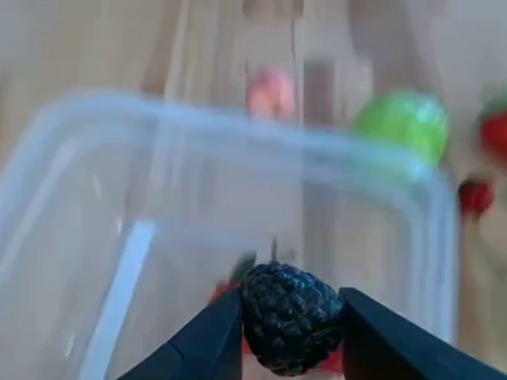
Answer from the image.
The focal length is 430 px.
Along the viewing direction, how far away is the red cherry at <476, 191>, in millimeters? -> Around 227 mm.
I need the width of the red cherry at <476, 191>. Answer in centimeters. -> Looks like 1.8 cm.
